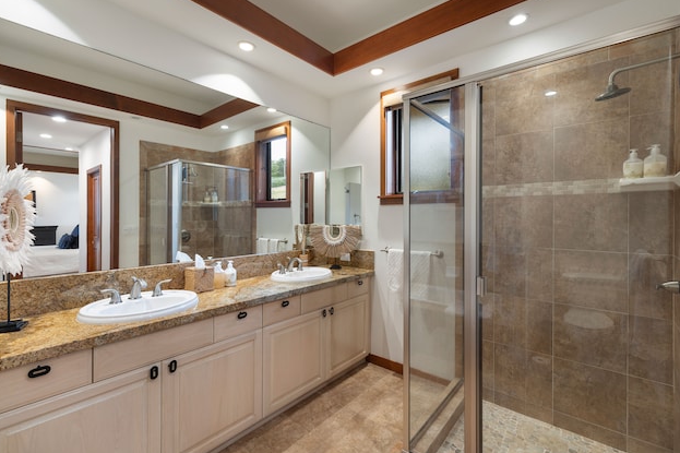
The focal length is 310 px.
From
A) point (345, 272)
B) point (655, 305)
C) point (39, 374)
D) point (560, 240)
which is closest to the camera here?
point (39, 374)

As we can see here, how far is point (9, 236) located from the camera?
126cm

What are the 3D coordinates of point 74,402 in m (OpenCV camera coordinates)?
(-1.03, 0.68, 1.20)

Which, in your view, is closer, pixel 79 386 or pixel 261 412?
pixel 79 386

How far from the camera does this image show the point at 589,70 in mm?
1543

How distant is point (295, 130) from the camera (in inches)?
108

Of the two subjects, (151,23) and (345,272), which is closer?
(151,23)

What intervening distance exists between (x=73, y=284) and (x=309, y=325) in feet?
4.46

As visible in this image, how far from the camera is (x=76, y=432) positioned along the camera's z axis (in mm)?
1211

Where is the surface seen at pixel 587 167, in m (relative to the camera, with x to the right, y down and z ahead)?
(1.41, -0.33, 1.74)

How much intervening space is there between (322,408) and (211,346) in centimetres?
98

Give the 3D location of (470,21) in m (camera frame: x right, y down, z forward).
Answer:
(0.79, -1.23, 1.85)

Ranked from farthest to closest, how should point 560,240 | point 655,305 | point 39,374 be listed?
point 560,240 → point 655,305 → point 39,374

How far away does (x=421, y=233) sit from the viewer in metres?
1.83

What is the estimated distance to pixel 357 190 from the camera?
113 inches

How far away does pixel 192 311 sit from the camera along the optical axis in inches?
60.6

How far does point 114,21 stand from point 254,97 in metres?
0.91

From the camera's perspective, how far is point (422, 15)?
2.02m

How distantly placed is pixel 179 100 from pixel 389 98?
1611 mm

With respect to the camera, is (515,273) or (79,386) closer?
(79,386)

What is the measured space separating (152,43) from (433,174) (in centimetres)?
184

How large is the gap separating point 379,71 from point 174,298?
2.20 meters

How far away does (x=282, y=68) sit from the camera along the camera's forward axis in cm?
241
